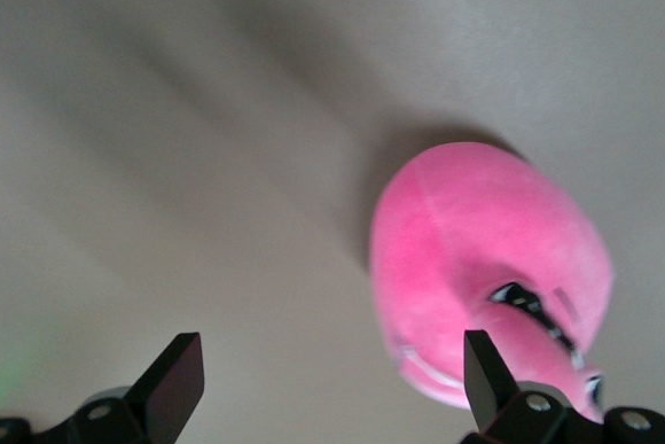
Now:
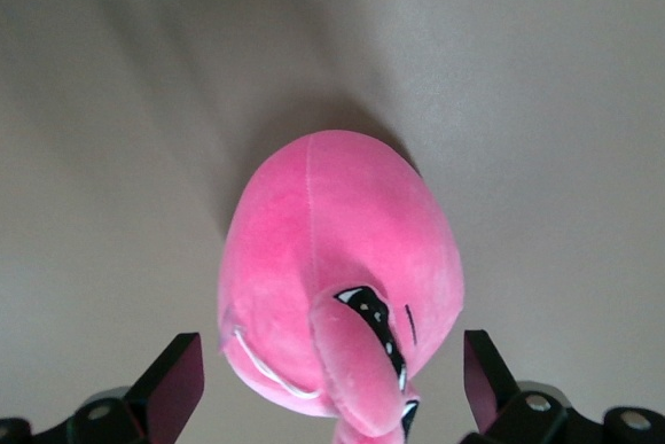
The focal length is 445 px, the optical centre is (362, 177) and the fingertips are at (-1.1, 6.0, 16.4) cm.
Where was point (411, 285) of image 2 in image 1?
[554, 268]
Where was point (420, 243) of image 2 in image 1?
[550, 227]
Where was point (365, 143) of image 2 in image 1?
[467, 151]
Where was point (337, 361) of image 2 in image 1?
[513, 356]
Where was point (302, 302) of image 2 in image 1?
[459, 311]
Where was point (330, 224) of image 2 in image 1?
[462, 234]
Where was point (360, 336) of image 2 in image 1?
[525, 328]
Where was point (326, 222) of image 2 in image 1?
[457, 233]
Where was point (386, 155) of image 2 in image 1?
[491, 155]
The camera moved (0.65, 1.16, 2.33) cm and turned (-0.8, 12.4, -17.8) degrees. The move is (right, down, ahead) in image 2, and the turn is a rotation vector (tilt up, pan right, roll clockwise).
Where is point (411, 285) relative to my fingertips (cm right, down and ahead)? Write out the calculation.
Same point in image 1: (554, 268)
Lens distortion: small
Without the rotation = (554, 268) rotated by (0.8, -12.4, 17.8) degrees = (416, 293)
Parallax in y = 293 - 285 = 8 px, too small to triangulate
Depth by eye ≈ 24.2 cm
Right of the camera = (x - centre x) × depth / focal length = (411 - 362) × 24.2 / 445 = 2.7 cm
Down from the camera = (y - centre y) × depth / focal length = (285 - 177) × 24.2 / 445 = 5.9 cm
Offset = (right, down, depth) - fingertips = (2.7, 5.9, 24.2) - (-1.1, 6.0, 16.4) = (3.8, -0.1, 7.8) cm
Between the fingers? no
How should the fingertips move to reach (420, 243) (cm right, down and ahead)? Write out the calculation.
Same point in image 1: (550, 227)
Lens distortion: small, but there's too little parallax to triangulate reliably
Depth by eye ≈ 24.9 cm
Right of the camera = (x - centre x) × depth / focal length = (420 - 362) × 24.9 / 445 = 3.2 cm
Down from the camera = (y - centre y) × depth / focal length = (243 - 177) × 24.9 / 445 = 3.7 cm
Offset = (right, down, depth) - fingertips = (3.2, 3.7, 24.9) - (-1.1, 6.0, 16.4) = (4.3, -2.3, 8.5) cm
Between the fingers? no
